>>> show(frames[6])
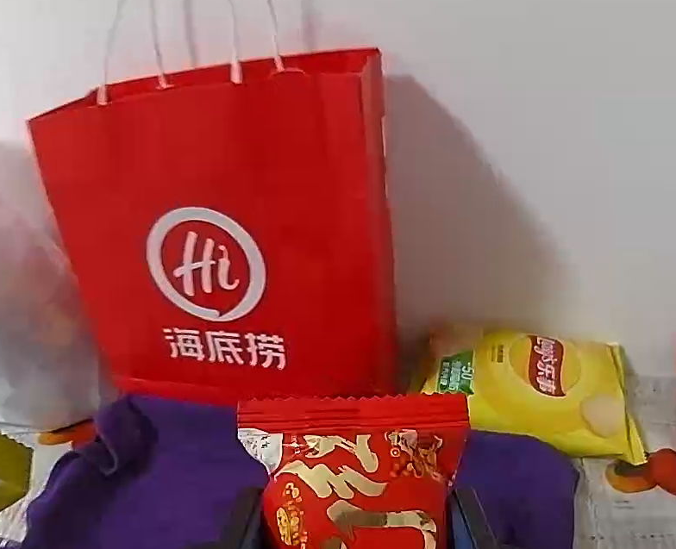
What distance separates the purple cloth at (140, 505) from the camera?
0.345 m
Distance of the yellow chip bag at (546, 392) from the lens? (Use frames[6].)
0.369 m
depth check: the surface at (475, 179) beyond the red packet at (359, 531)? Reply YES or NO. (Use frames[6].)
YES
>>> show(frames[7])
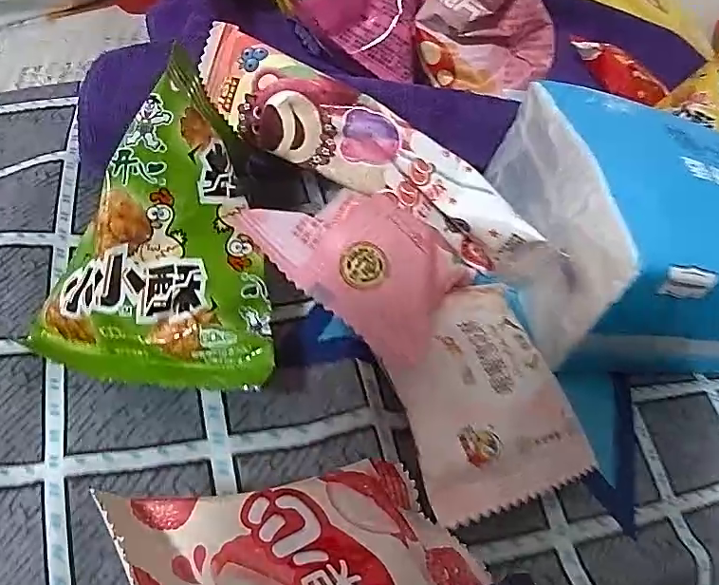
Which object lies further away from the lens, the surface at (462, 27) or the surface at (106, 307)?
the surface at (462, 27)
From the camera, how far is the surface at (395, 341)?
0.134 m
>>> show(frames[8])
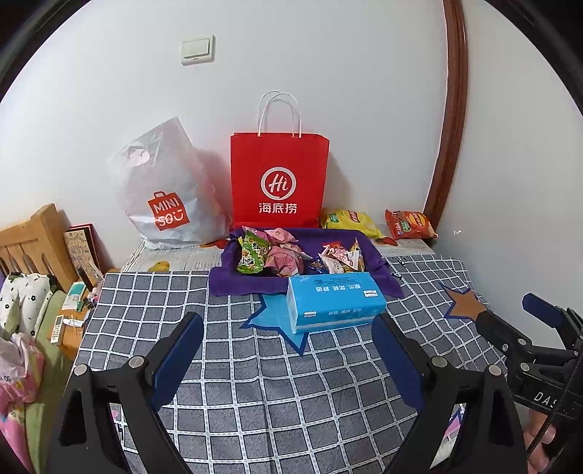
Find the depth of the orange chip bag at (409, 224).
0.662 m
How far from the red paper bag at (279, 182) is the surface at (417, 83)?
0.562 m
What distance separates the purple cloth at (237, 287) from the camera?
0.406 m
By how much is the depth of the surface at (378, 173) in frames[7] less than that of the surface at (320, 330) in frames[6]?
0.174 m
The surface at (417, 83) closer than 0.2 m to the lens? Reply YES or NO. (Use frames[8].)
NO
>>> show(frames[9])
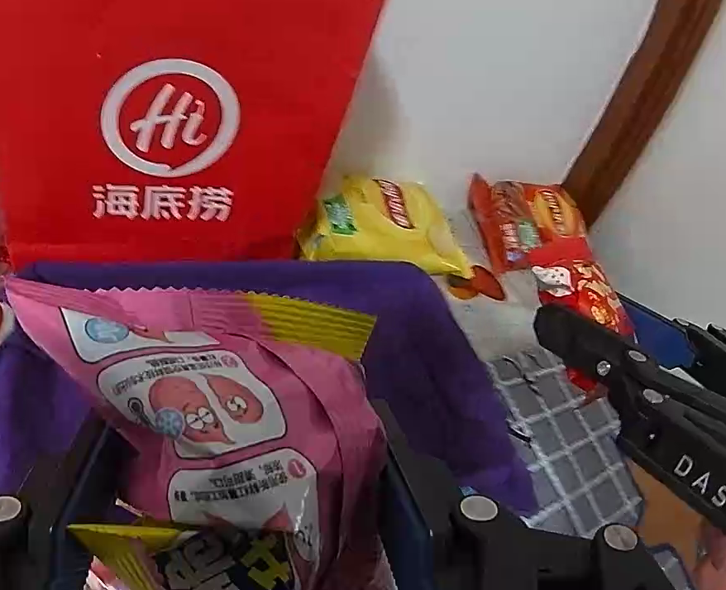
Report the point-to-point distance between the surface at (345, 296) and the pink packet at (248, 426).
0.343 m
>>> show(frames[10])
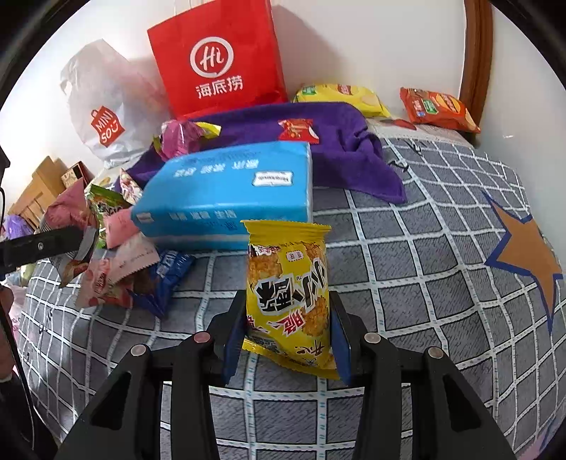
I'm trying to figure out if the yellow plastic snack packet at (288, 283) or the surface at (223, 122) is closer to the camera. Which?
the yellow plastic snack packet at (288, 283)
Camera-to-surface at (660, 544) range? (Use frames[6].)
0.278 m
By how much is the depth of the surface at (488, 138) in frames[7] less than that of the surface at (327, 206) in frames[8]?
0.486 m
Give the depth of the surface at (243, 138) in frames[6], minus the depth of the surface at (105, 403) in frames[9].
0.201 m
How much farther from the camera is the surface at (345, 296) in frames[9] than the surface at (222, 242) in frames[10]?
0.250 m
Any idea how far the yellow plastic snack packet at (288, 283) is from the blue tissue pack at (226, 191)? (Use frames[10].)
0.089 m
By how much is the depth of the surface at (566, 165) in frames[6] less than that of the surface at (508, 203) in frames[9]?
0.213 m
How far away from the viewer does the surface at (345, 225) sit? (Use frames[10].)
0.188 m
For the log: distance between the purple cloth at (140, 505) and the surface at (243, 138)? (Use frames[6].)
0.266 m
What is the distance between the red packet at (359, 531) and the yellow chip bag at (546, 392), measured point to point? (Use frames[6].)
0.315 m
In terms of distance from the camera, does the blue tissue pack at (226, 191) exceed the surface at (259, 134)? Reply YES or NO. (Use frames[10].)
NO
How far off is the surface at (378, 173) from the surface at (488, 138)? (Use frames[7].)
0.059 m
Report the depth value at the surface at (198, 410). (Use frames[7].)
0.143 m
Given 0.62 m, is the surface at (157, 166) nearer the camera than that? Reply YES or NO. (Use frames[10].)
YES
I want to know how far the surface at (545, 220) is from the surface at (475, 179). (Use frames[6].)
0.064 m
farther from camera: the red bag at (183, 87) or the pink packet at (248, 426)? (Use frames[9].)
the red bag
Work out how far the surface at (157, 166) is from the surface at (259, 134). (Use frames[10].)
0.171 m
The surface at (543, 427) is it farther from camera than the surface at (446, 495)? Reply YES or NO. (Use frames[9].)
YES
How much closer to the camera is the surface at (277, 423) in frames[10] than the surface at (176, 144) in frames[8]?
0.295 m
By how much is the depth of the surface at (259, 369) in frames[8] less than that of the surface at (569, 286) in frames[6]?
0.130 m
